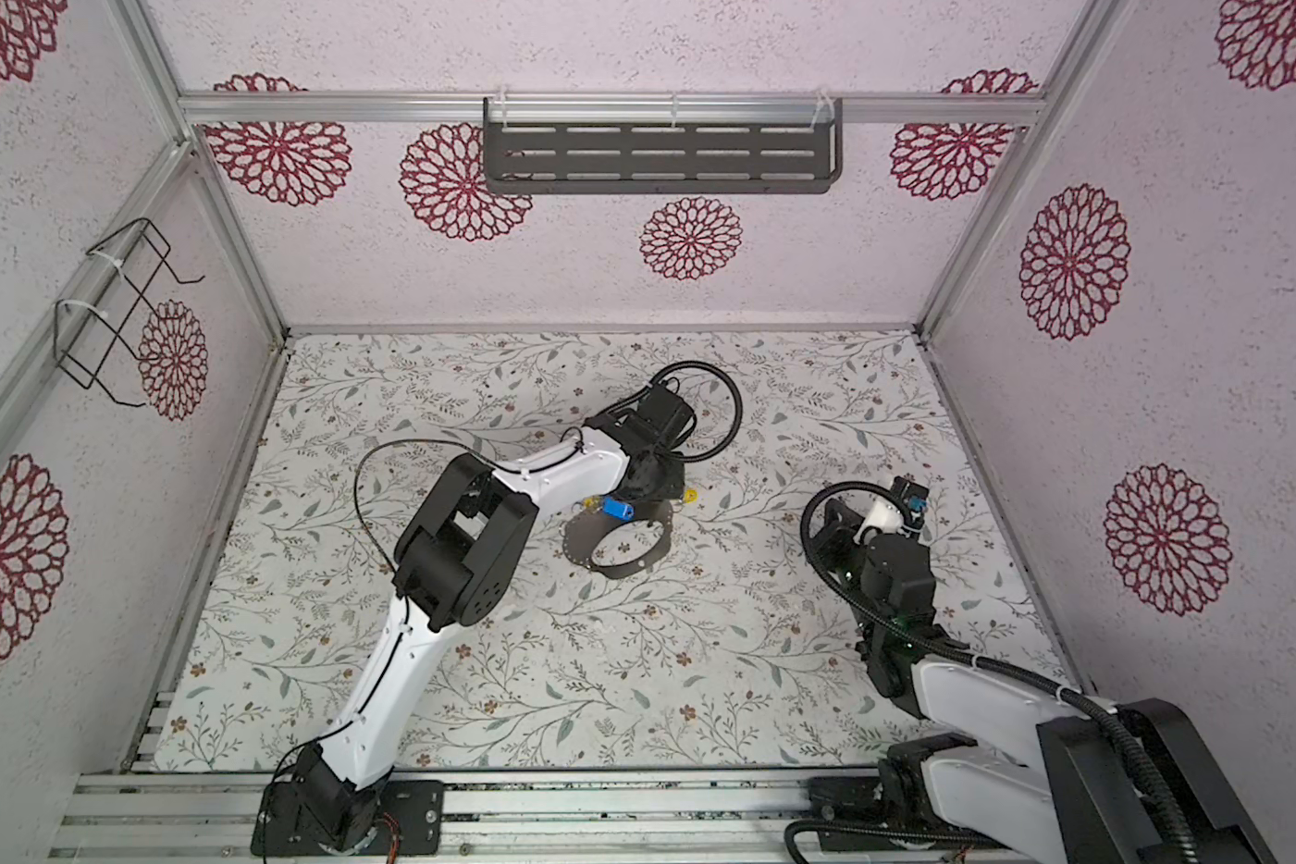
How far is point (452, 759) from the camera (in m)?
0.80
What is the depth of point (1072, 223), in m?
0.94
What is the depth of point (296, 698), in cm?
84.0
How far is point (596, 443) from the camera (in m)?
0.74
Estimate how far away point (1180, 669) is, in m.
0.78
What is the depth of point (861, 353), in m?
1.21
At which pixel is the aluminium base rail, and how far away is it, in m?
(141, 822), 0.769 m
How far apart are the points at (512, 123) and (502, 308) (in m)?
0.38
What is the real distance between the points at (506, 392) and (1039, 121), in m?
0.87
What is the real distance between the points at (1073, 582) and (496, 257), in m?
0.98
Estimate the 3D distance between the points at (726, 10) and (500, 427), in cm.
66.4
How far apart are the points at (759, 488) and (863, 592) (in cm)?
32.6
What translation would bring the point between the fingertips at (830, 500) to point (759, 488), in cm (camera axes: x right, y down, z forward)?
-5.5, 0.3, 13.7
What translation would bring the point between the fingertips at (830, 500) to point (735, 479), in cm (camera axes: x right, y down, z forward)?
-8.8, -1.0, 14.7
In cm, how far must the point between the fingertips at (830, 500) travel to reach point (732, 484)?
17.2
